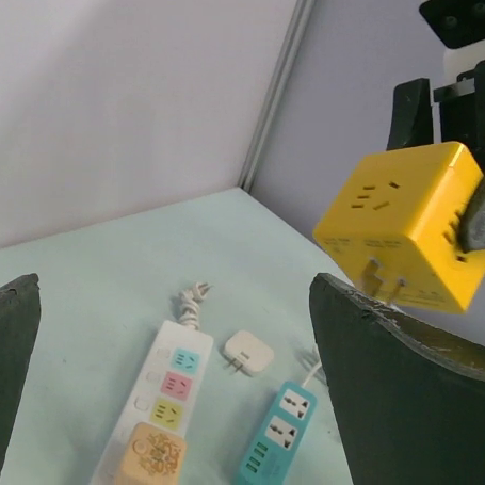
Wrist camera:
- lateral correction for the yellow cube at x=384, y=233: Right 0.093 meters
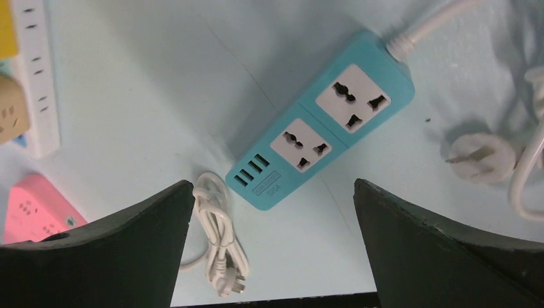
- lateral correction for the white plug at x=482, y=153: Right 0.133 meters
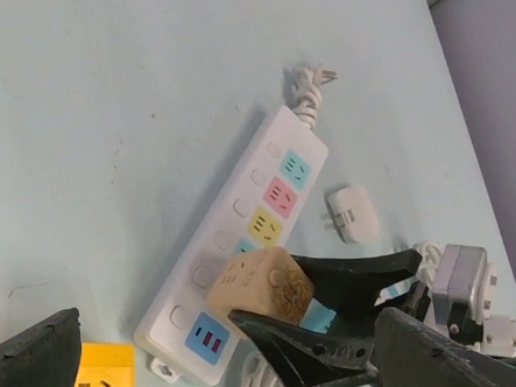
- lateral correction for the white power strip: Right 0.020 meters
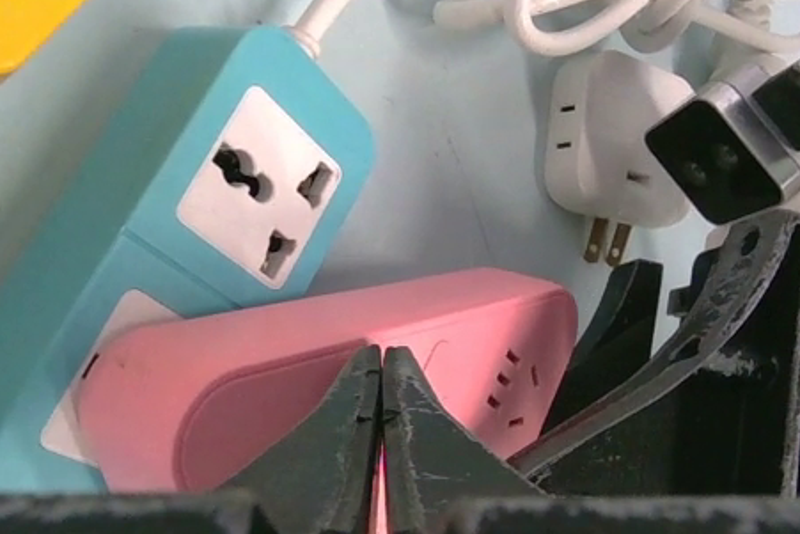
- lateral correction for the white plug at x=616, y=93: Right 0.082 meters
